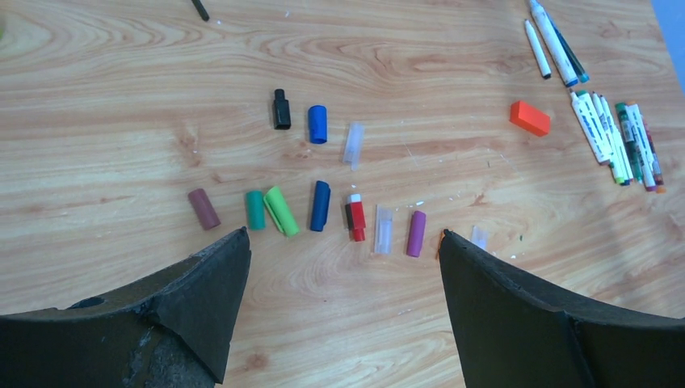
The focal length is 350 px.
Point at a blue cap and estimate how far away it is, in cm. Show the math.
Location: (317, 111)
Opposite edges: (317, 105), (317, 143)
Size in pixels = 143 - 105 = 38 px
Real size ≈ 3.4 cm
Distance from the camera = focal length × real size / size in pixels = 350 × 3.4 / 38 = 31.3 cm
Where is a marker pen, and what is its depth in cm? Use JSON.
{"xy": [565, 68], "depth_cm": 45.8}
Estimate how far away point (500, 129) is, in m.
0.403
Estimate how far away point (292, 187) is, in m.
0.295
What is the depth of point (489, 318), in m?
0.099
